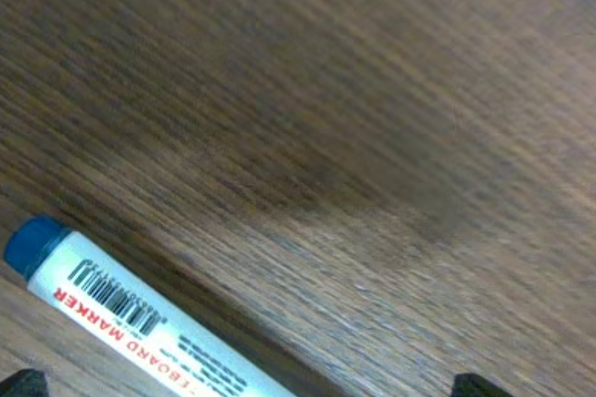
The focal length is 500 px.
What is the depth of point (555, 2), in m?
0.117
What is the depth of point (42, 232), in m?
0.106
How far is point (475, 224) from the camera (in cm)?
12.2
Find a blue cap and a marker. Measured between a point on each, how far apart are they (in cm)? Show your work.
Blue cap: at (39, 235), depth ~ 10.5 cm
Marker: at (77, 276), depth ~ 10.3 cm
Gap across the image ~ 1.2 cm
Depth gap = 10.5 - 10.3 = 0.2 cm
Distance = sqrt(gap across the image**2 + depth gap**2) = sqrt(1.2**2 + 0.2**2) = 1.2 cm
